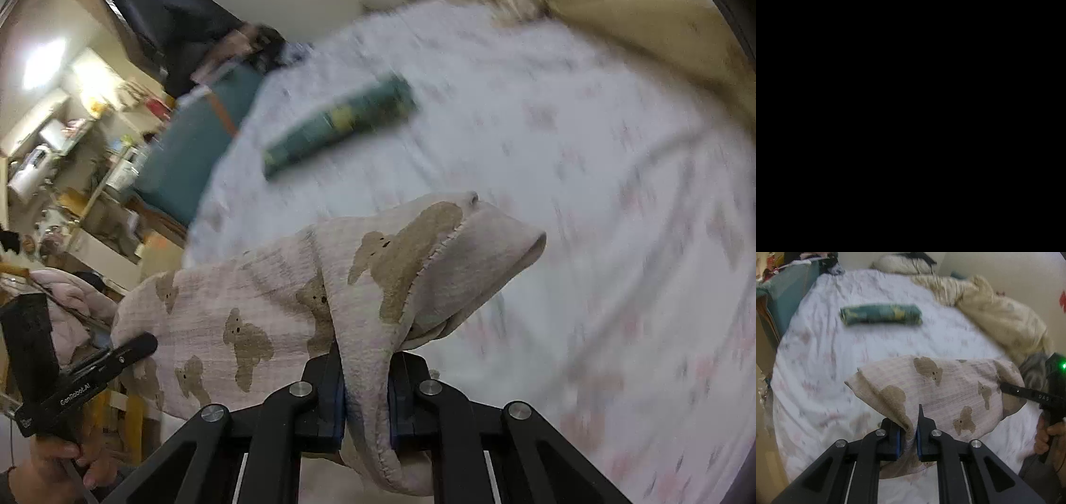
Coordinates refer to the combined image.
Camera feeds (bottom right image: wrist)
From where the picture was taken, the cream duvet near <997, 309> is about 54.6 cm away.
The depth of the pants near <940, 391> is 13.0 cm.
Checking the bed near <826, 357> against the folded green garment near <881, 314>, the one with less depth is the bed.
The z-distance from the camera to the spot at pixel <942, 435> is 7.6 cm.
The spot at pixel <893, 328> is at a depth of 43.5 cm.
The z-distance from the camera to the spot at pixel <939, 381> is 13.2 cm.
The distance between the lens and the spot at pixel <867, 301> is 51.0 cm.
